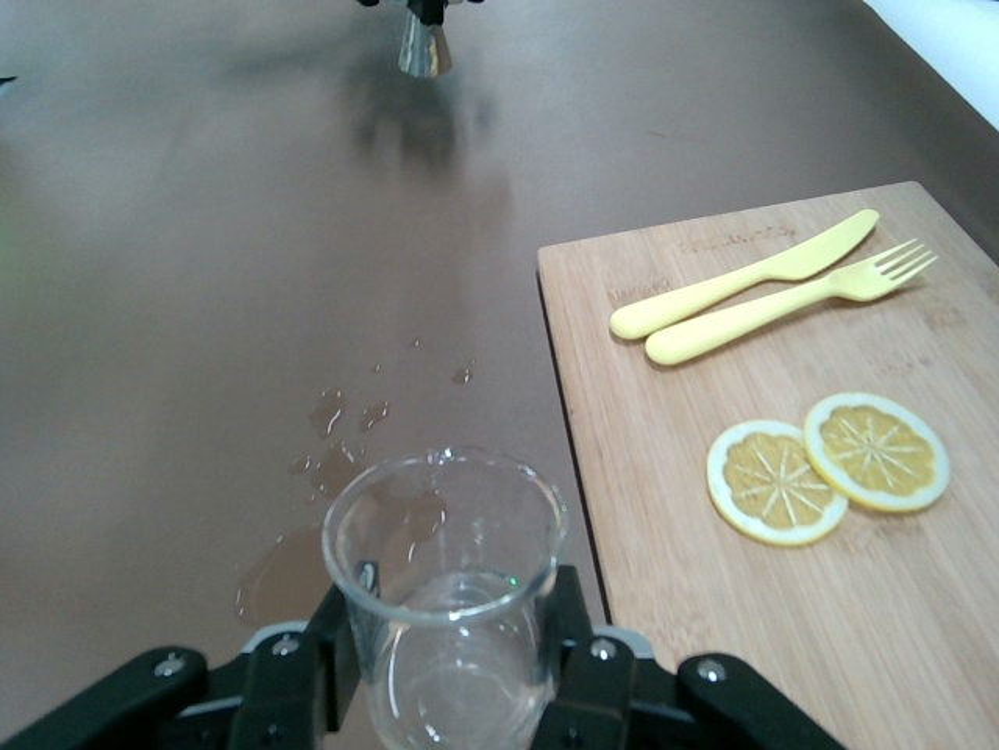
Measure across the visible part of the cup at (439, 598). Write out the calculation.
Real size ≈ 4.2 cm
Opposite edges: (345, 598), (543, 598)
Size in pixels = 543 − 345 = 198 px
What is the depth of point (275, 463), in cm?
32.8
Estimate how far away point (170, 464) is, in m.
0.338
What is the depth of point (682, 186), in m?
0.420
